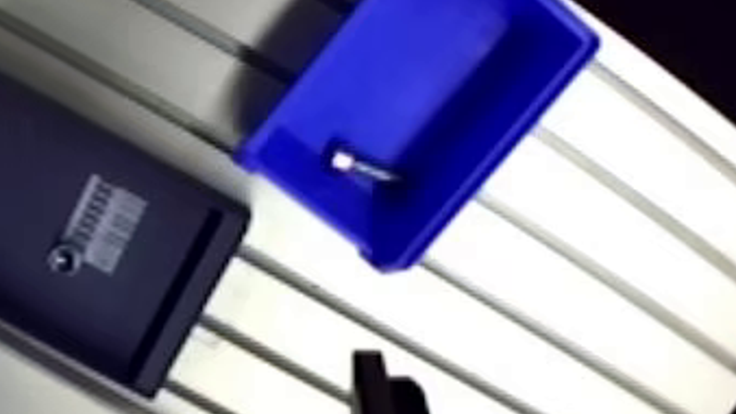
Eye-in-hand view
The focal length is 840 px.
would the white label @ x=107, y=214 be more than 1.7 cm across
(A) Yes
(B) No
A
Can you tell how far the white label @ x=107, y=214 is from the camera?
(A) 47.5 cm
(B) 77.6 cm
A
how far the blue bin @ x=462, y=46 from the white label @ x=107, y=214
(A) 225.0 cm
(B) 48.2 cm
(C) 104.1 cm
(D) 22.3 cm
D
